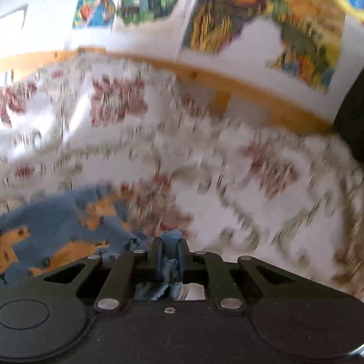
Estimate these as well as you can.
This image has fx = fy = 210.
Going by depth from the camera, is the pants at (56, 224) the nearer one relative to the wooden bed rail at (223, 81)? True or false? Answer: true
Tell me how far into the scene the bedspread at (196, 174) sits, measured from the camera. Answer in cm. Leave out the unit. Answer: 37.1
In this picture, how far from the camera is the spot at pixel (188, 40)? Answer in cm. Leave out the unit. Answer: 60.8
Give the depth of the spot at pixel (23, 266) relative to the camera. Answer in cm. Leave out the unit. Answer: 14.4
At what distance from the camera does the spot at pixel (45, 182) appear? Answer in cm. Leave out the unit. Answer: 27.7
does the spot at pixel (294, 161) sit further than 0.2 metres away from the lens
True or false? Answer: true
